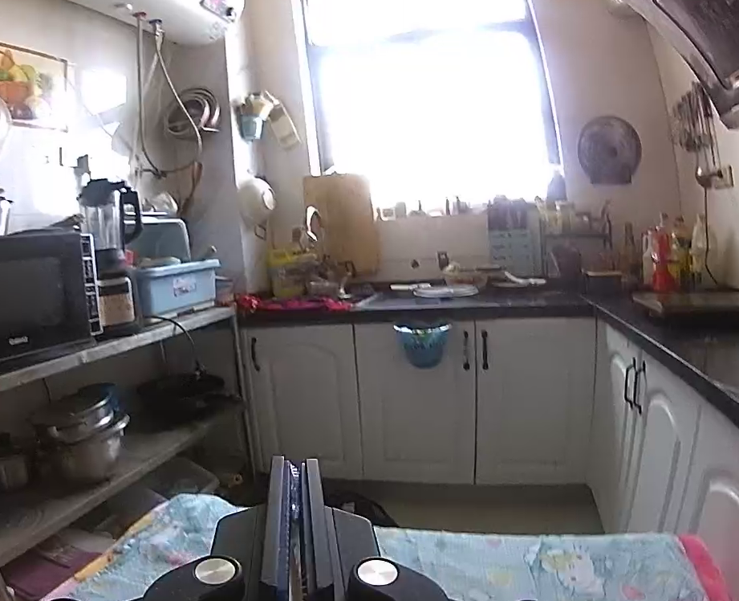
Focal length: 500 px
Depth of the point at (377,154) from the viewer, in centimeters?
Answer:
I'd say 224.1 centimeters.
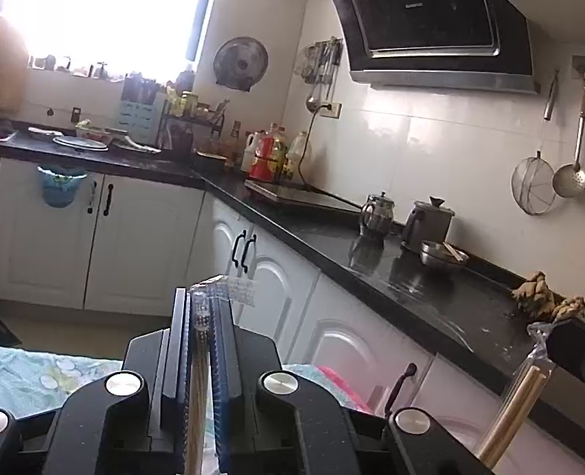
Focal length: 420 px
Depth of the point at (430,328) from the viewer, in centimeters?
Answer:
I'd say 69.4 centimeters.
